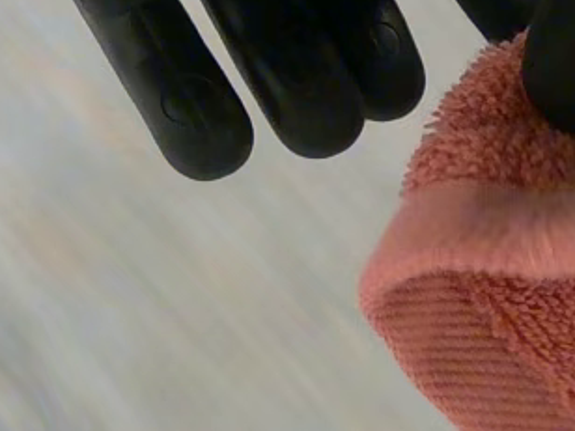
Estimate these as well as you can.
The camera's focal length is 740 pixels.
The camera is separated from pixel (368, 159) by 54.8 centimetres.
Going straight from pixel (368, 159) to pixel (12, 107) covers 26.3 centimetres.
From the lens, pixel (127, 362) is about 56.4 centimetres away.
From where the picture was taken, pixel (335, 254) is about 55.1 centimetres away.
